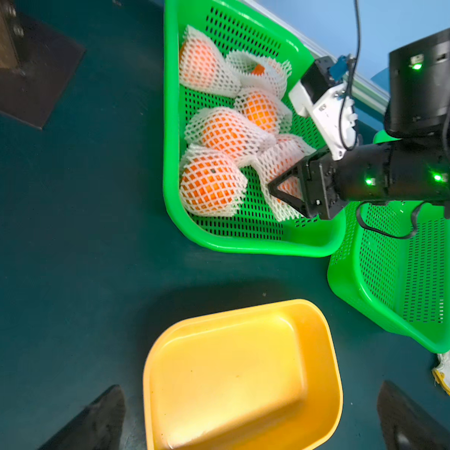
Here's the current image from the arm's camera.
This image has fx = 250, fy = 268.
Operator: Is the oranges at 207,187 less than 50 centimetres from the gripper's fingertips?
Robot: yes
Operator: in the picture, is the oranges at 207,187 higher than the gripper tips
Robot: yes
